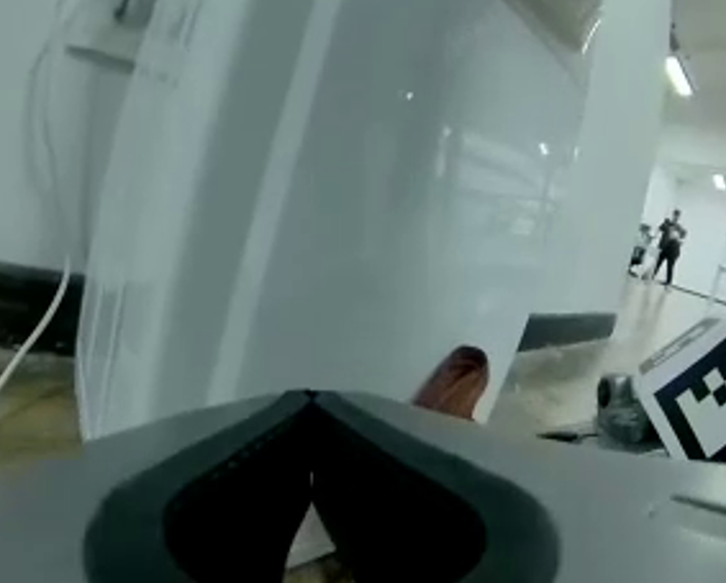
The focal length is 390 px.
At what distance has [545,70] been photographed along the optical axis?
22.1 cm

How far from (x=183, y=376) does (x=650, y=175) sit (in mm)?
1550

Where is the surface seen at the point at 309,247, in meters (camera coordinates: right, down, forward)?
(-0.021, -0.017, 0.152)

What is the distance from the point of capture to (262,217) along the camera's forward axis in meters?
0.135

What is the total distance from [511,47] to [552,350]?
3.198ft

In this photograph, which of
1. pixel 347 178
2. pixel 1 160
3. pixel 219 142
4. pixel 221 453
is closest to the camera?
pixel 221 453

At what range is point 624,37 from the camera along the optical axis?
836 mm

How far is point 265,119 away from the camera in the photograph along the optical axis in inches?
4.78

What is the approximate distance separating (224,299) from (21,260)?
1.178ft

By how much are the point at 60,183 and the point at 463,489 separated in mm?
431

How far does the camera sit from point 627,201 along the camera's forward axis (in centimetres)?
109.4

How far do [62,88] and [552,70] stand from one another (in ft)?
1.434

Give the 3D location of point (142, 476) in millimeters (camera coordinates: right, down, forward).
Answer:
(-40, 37, 66)

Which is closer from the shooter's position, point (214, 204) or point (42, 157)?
point (214, 204)

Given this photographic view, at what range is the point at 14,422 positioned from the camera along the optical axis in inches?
10.53

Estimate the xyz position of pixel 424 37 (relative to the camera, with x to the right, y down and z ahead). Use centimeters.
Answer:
(3.0, -11.0, 14.8)

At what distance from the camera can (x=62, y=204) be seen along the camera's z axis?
0.324 metres

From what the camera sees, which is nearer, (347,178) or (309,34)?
(309,34)

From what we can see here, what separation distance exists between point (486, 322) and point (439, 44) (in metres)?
0.188

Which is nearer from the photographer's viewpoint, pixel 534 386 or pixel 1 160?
pixel 1 160

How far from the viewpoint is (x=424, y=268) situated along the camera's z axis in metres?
0.205

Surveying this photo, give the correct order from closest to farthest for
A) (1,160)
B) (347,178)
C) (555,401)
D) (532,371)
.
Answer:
(347,178) → (1,160) → (555,401) → (532,371)

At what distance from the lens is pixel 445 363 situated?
0.832ft
